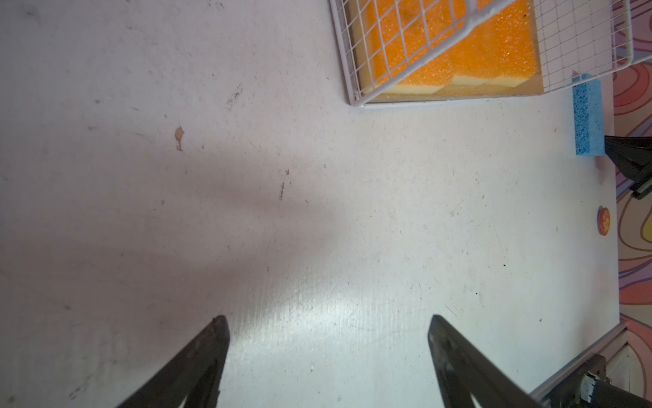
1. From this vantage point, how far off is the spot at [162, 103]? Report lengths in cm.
10.9 centimeters.
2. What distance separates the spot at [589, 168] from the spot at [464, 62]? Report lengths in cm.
43.5 centimeters.
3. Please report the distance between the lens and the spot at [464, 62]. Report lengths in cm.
17.1 centimeters.
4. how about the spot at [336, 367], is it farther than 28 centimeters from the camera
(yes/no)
No.
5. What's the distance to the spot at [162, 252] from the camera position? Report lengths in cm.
10.7 centimeters.
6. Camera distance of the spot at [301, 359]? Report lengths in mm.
139 millimeters.
